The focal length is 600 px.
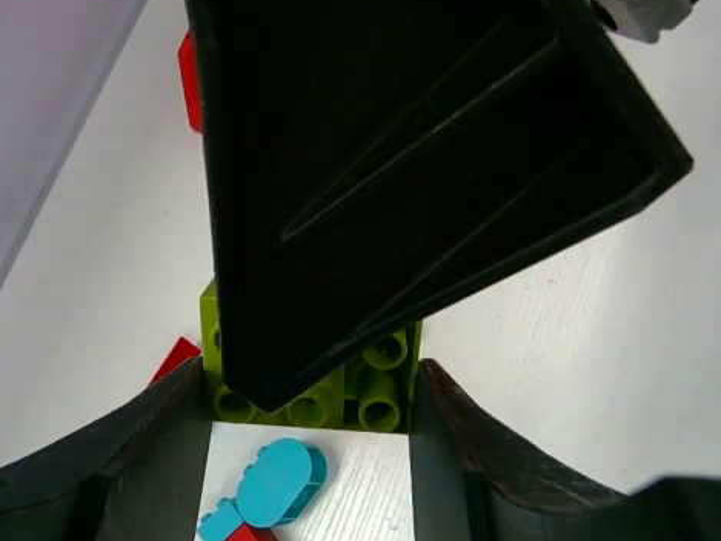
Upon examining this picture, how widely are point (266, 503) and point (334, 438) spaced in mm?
64

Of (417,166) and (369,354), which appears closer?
(417,166)

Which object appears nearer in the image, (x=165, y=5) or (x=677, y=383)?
(x=677, y=383)

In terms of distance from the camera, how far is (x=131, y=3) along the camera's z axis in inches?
25.82

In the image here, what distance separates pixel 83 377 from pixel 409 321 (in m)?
0.47

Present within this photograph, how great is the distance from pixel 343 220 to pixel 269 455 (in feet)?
1.09

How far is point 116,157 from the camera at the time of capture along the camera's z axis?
0.57 meters

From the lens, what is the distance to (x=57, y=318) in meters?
0.53

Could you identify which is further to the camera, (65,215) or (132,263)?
(65,215)

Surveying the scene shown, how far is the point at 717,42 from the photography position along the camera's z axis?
440 millimetres

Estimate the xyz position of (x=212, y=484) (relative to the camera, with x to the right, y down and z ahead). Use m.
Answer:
(-0.018, 0.027, 0.073)

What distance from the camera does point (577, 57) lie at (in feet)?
0.26

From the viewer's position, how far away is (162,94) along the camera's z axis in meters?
0.58

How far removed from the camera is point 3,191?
579 millimetres

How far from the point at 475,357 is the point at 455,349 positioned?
0.01 m

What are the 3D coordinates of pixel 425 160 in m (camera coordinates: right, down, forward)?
(0.009, -0.016, 0.089)

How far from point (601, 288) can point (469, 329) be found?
9.0 centimetres

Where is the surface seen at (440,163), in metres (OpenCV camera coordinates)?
(0.011, -0.015, 0.089)

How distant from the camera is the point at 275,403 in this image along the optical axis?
11.2 cm

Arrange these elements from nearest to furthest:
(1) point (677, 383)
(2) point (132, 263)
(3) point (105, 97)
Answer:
(1) point (677, 383)
(2) point (132, 263)
(3) point (105, 97)

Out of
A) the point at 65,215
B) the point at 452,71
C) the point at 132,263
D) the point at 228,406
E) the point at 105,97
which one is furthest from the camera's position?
the point at 105,97

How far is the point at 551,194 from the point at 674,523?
0.206 ft

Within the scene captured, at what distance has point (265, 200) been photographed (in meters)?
0.09
